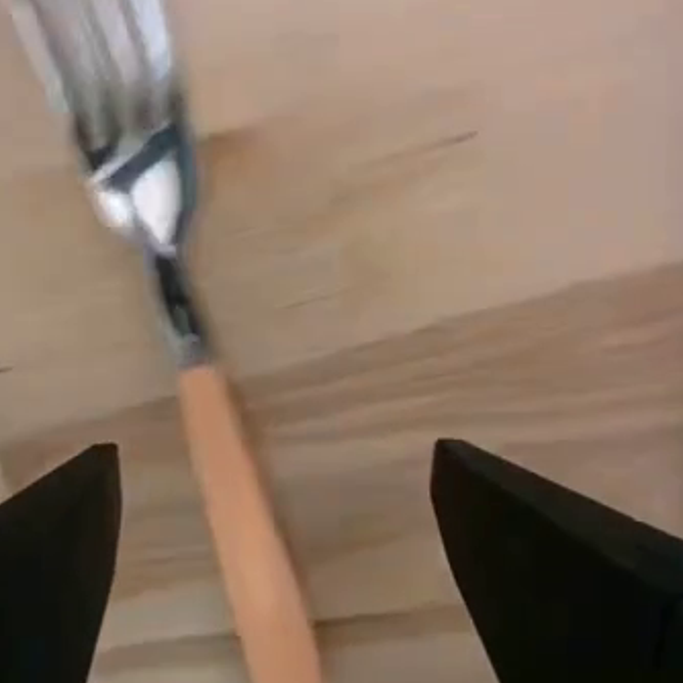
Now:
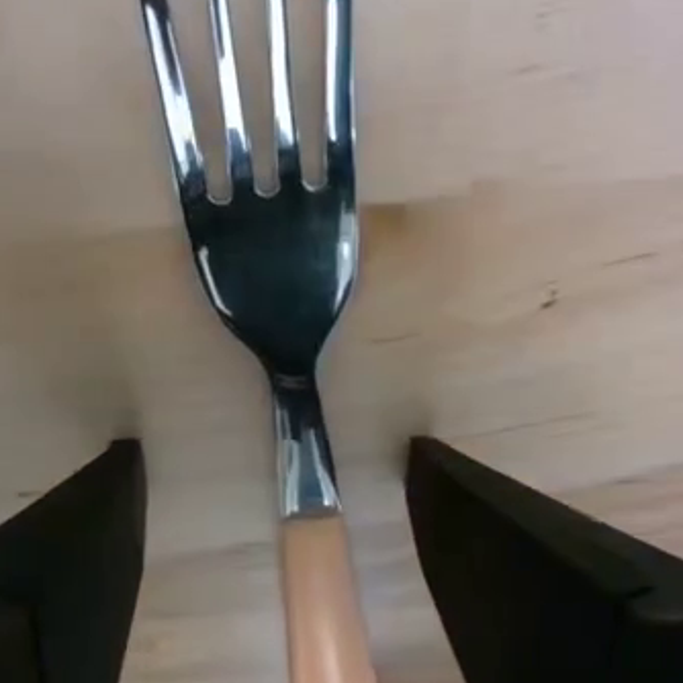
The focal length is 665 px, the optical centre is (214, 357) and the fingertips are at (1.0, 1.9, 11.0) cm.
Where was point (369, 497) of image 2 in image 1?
[244, 356]
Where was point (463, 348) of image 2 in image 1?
[292, 234]
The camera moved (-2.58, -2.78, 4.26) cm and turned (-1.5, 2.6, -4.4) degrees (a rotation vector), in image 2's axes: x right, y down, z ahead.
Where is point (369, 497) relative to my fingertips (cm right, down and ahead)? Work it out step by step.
In image 1: (244, 356)
Lens distortion: small
With the camera's turn undone = (244, 356) rotated by (1.5, -2.6, 4.4) degrees = (214, 340)
Shift in y = 340 - 497 = -157 px
Pixels from centre = 340 - 357 = -17 px
Depth = (focal length × move down - pixels from centre × move ahead) / shift = (665 × (-2.78) - (-17) × 4.26) / (-157) = (-1848.7 - (-72.42)) / (-157) = -1776.28 / (-157) = 11.3 cm
Right of the camera = (x - centre x) × depth / focal length = (369 - 214) × 11.3 / 665 = 2.6 cm
Down from the camera = (y - centre y) × depth / focal length = (497 - 357) × 11.3 / 665 = 2.4 cm
Offset = (right, down, depth) - fingertips = (2.6, 2.4, 11.3) - (1.0, 1.9, 11.0) = (1.6, 0.5, 0.3) cm
Is that point where the fingertips would close? yes
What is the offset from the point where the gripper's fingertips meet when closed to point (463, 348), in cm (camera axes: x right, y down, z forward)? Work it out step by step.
In image 1: (292, 234)
Lens distortion: small
With the camera's turn undone = (292, 234) rotated by (1.5, -2.6, 4.4) degrees = (272, 222)
Shift in x = 272 - 463 = -191 px
Pixels from centre = 272 - 214 = 58 px
Depth = (focal length × move right - pixels from centre × move ahead) / shift = (665 × (-2.58) - 58 × 4.26) / (-191) = (-1715.7 - 247.08) / (-191) = -1962.78 / (-191) = 10.3 cm
Right of the camera = (x - centre x) × depth / focal length = (463 - 214) × 10.3 / 665 = 3.9 cm
Down from the camera = (y - centre y) × depth / focal length = (348 - 357) × 10.3 / 665 = -0.1 cm
Offset = (right, down, depth) - fingertips = (3.9, -0.1, 10.3) - (1.0, 1.9, 11.0) = (2.9, -2.0, -0.7) cm
Is that point where the fingertips would close? no
